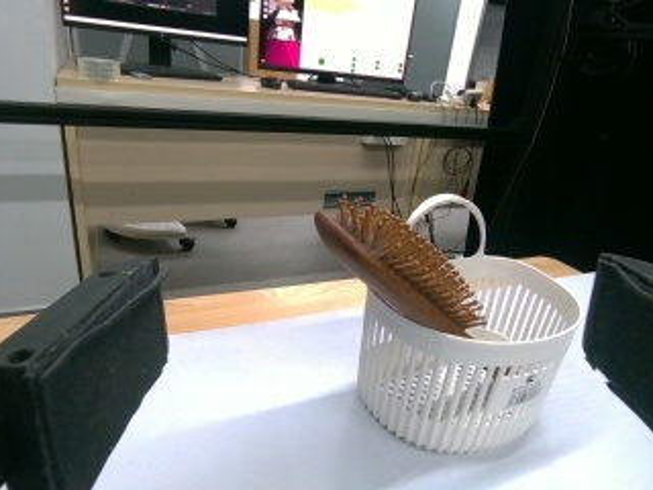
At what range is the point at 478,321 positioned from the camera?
28.0cm

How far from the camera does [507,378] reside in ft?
0.915

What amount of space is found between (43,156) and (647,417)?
4.586ft

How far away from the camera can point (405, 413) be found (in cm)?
30.4

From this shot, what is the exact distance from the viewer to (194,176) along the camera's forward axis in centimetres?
139.7

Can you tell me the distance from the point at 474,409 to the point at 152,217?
1.304m

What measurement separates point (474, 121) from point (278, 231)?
105.7 centimetres

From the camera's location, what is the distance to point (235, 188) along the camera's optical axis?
147.1cm

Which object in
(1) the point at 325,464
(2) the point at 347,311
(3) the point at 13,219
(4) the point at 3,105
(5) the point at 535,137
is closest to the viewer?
(1) the point at 325,464

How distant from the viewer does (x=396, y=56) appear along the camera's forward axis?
1803 mm

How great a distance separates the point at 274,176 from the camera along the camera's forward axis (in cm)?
150.5

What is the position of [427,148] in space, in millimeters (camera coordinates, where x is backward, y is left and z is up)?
(-1680, -383, 368)

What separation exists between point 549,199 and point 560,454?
1.365 m

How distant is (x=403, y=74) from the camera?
72.42 inches

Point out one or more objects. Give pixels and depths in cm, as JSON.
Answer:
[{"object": "brown wooden hairbrush", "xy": [405, 268], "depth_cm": 24.6}, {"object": "small white slatted basket", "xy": [466, 395], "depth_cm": 28.2}]

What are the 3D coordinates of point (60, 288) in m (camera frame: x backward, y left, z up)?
(-1.348, 0.815, -0.134)

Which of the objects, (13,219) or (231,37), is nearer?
(13,219)

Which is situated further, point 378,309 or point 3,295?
point 3,295
